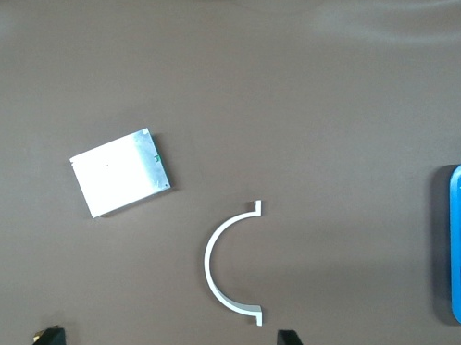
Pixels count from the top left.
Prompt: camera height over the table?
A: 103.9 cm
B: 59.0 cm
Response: B

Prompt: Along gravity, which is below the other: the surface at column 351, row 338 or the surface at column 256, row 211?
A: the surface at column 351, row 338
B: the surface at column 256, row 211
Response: A

